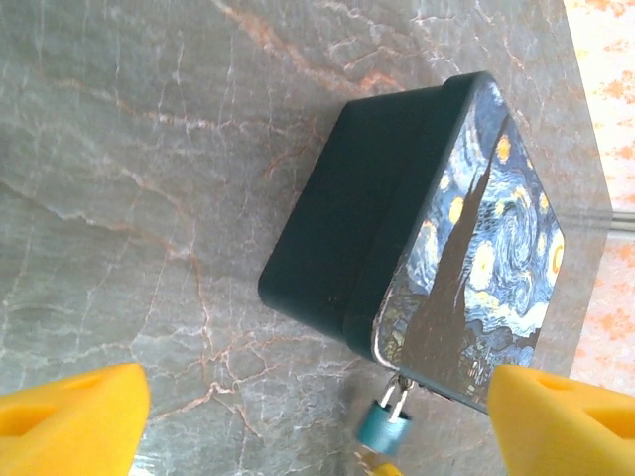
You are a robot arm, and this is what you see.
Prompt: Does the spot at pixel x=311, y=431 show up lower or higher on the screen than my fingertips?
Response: lower

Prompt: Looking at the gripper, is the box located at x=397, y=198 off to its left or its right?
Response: right

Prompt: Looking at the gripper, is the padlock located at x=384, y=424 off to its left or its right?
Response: right

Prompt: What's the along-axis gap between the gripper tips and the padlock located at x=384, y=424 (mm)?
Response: 102

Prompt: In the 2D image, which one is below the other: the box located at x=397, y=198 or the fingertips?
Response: the fingertips

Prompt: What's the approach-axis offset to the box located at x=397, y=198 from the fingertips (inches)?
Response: 2.9

